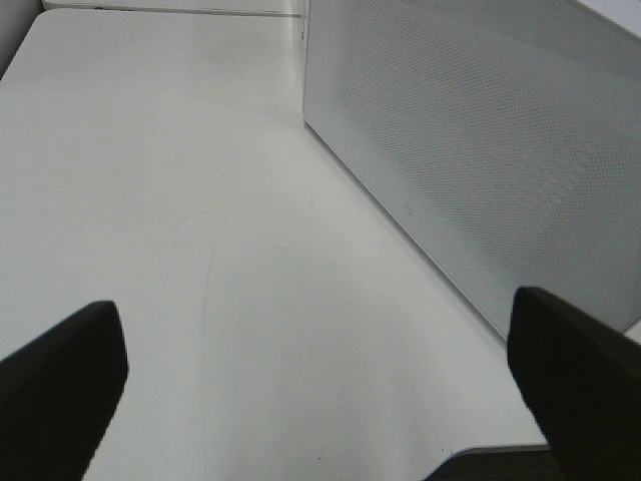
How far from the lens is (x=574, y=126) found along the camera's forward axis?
26.8 cm

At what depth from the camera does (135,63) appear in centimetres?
60.9

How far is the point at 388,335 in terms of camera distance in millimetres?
391

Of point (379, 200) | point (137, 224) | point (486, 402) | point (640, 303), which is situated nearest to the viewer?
point (640, 303)

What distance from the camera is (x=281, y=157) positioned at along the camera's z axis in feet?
1.694

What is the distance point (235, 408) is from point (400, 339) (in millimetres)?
134

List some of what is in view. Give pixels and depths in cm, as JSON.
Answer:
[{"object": "table", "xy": [150, 200], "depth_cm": 46.6}]

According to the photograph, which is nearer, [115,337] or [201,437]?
[115,337]

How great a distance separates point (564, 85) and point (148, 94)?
45.2 cm

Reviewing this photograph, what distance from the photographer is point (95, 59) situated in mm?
608

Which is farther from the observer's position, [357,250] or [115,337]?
[357,250]

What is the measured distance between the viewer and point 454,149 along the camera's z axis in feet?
1.171

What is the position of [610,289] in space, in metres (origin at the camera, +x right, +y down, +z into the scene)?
(0.166, 0.040, 0.284)

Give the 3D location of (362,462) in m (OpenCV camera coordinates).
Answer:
(0.029, 0.161, 0.330)

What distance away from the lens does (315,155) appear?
522mm

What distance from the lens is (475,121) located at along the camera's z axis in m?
0.330

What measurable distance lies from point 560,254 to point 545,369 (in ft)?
0.735

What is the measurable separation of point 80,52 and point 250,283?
0.405 metres
